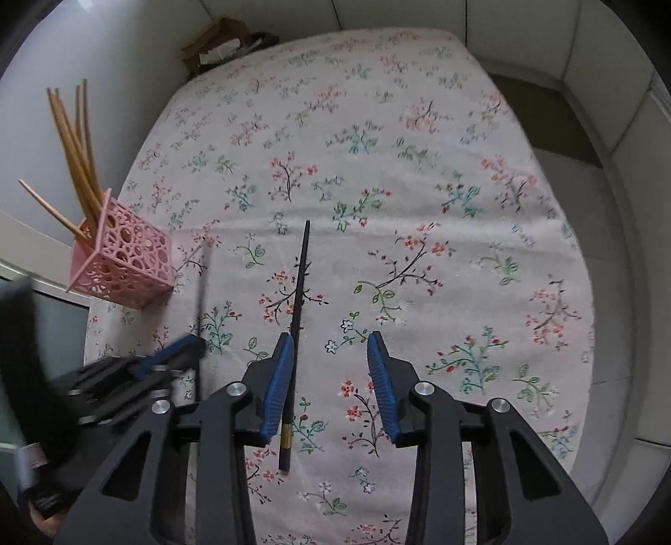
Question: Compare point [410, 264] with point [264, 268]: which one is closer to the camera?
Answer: point [410, 264]

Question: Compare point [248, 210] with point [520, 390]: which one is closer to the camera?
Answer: point [520, 390]

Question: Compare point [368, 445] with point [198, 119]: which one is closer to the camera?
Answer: point [368, 445]

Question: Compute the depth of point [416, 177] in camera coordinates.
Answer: approximately 0.195 metres

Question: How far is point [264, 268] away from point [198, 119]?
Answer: approximately 0.301 metres

